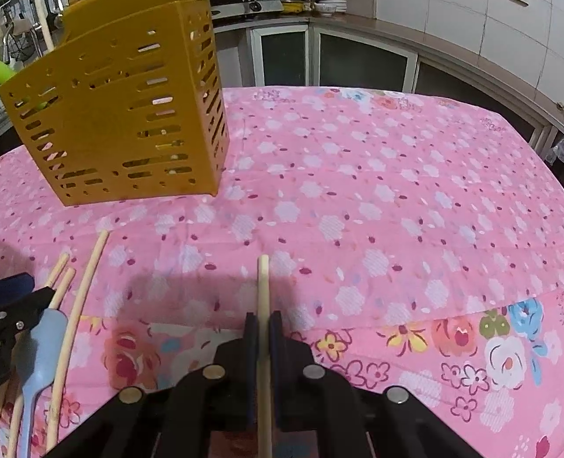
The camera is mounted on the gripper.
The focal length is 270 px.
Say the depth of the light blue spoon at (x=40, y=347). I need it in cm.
About 9.8 centimetres

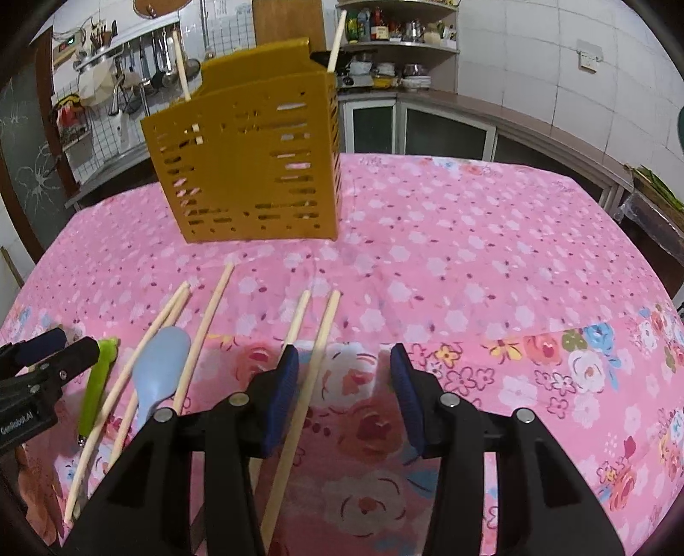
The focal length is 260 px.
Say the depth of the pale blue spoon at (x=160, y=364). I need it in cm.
About 12.5 centimetres

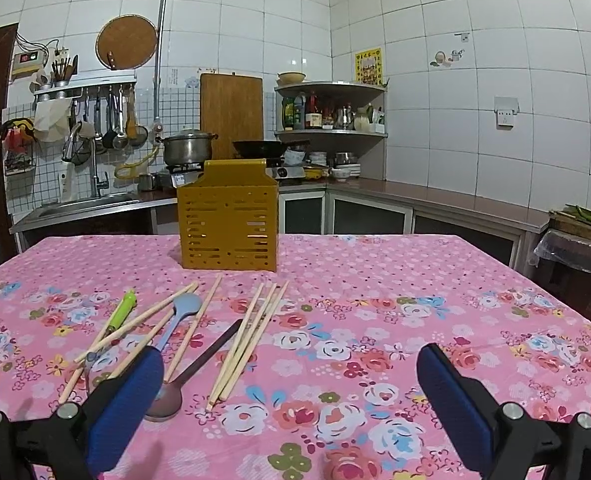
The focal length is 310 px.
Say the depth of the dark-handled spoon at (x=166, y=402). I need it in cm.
About 18.8 centimetres

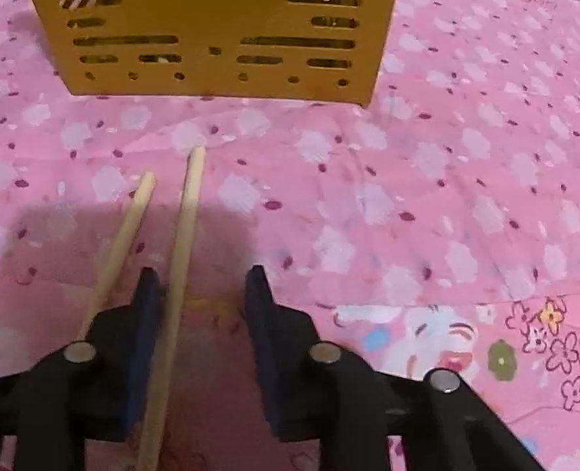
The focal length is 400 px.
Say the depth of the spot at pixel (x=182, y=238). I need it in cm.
About 13.8 centimetres

